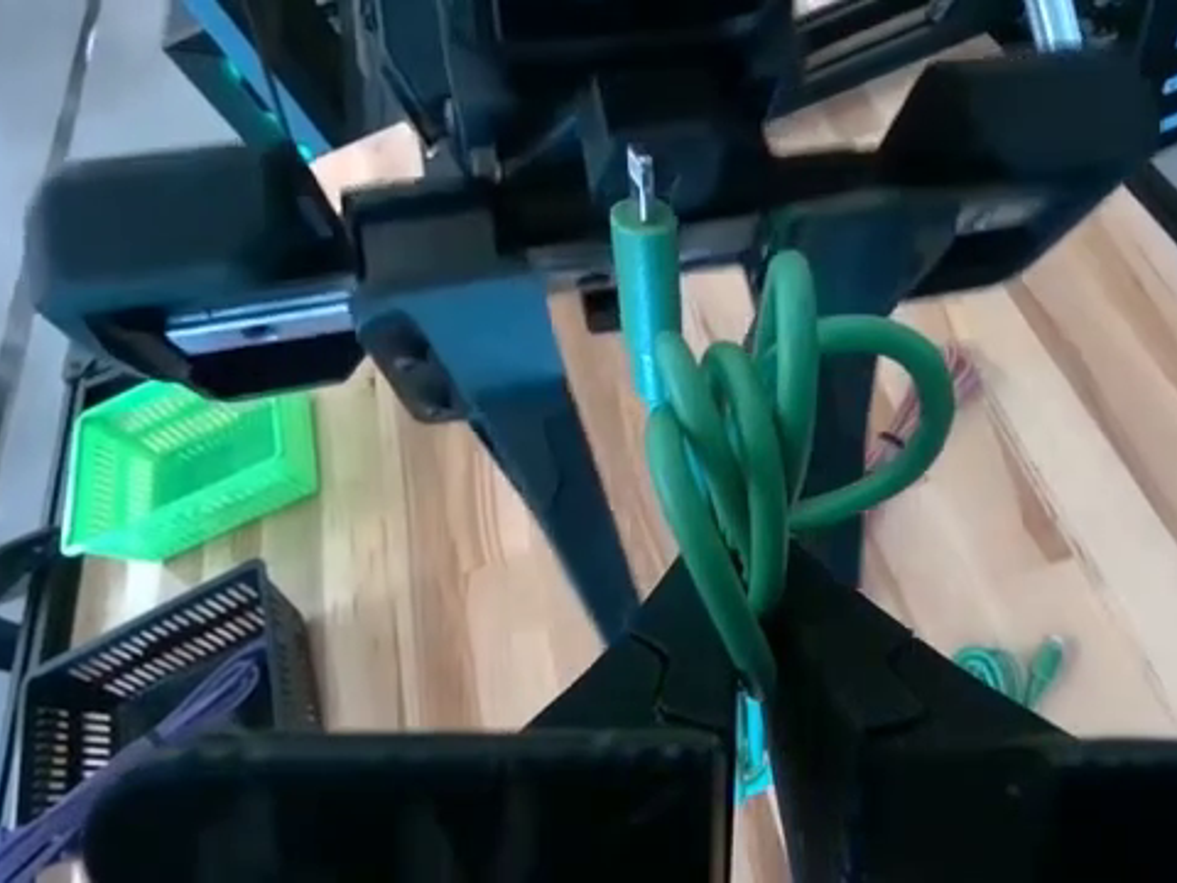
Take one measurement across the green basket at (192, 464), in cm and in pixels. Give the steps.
Physical size ~ 16.6 cm
Edges: (68, 464), (317, 485)
Size in the image = sqrt((317 - 68)**2 + (485 - 464)**2) = 250 px
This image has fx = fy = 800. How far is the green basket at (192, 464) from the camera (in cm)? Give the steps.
Distance = focal length * physical size / size in the image = 800 * 16.6 / 250 = 53.1 cm
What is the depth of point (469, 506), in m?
0.488
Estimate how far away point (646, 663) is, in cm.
6.9
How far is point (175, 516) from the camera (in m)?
0.485
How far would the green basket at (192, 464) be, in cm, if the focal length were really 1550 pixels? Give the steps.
Distance = focal length * physical size / size in the image = 1550 * 16.6 / 250 = 102.9 cm
